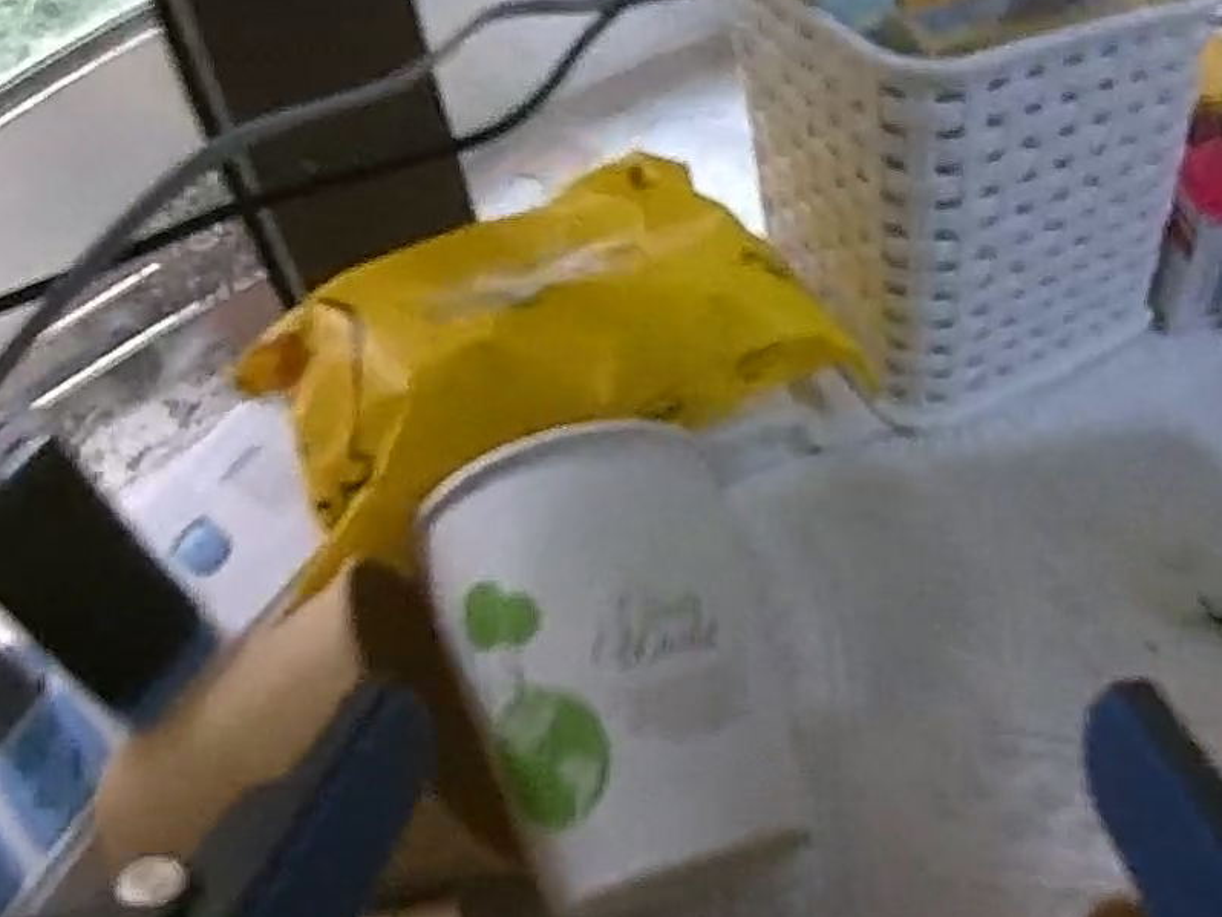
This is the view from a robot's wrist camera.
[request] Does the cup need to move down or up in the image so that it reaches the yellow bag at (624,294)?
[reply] Up
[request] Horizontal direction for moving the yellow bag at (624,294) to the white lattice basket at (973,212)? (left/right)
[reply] Right
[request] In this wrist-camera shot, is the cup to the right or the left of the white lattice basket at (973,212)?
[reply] Left
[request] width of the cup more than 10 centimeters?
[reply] Nope
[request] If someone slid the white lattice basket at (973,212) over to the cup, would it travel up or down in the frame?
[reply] Down
